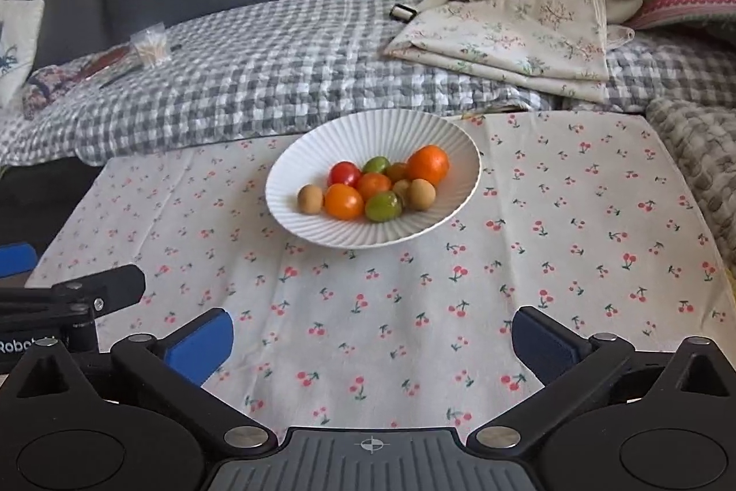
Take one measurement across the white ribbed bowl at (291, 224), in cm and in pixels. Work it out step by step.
True size ≈ 21.4 cm
Edge pixels: (271, 214), (474, 144)
Apparent size = √((474 − 271)² + (214 − 144)²) = 215 px
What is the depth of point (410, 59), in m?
0.561
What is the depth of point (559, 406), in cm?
6.2
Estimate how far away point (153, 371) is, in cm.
7.2
